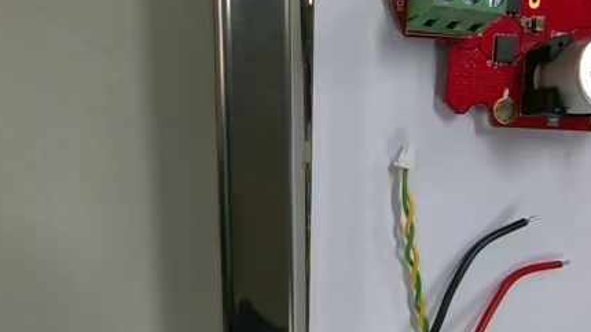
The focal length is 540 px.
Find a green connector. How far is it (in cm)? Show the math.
Location: (429, 4)
Edges: (408, 2), (504, 12)
Apparent size = √((504 - 408)² + (12 - 2)²) = 97 px
Actual size ≈ 2.2 cm
Distance = focal length × actual size / apparent size = 540 × 2.2 / 97 = 12.2 cm
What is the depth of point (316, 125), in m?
0.120
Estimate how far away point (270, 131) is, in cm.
8.1
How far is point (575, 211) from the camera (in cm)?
14.7
